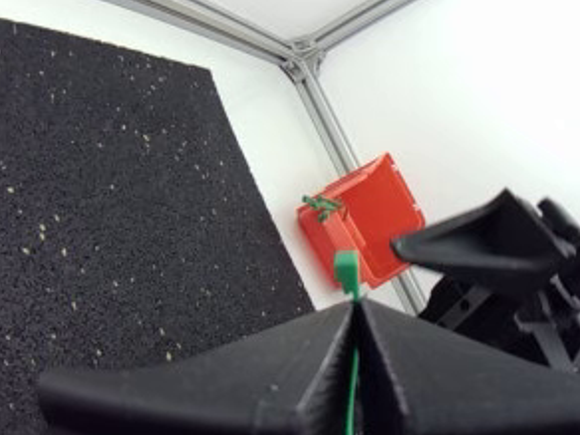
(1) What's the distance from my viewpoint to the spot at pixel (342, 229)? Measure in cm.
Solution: 58.7 centimeters
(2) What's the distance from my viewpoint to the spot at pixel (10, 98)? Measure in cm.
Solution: 29.2 centimeters
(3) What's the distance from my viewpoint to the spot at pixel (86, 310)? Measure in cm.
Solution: 28.7 centimeters
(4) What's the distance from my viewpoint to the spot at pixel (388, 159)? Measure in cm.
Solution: 75.1 centimeters
